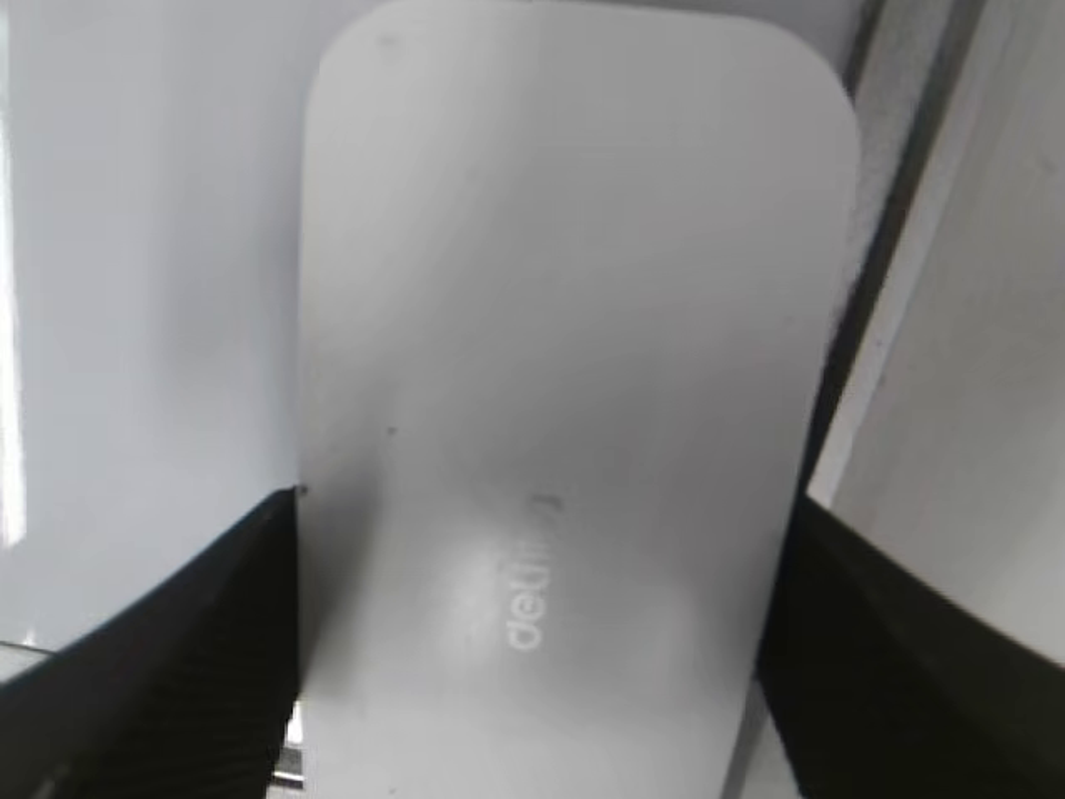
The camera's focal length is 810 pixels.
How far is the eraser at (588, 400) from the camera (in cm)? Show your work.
Real span ≈ 6.0 cm
Endpoints: (302, 398), (813, 402)
Span in the image = sqrt((813 - 302)^2 + (402 - 398)^2) = 511 px
Depth = focal length * real span / span in the image = 810 * 6.0 / 511 = 9.5 cm
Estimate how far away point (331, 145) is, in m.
0.090
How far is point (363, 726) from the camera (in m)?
0.109
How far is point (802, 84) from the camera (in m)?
0.087
